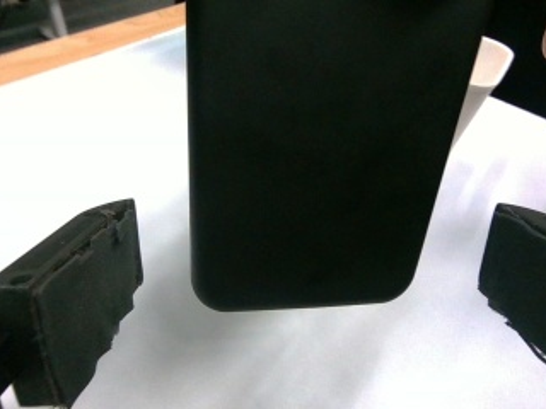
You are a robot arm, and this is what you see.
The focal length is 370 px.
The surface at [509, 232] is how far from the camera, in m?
0.085
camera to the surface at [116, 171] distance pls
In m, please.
0.284
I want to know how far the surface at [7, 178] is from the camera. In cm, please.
26.5
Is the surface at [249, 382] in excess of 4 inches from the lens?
yes
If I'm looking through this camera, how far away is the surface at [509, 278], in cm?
8.5
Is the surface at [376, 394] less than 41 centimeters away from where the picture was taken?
yes
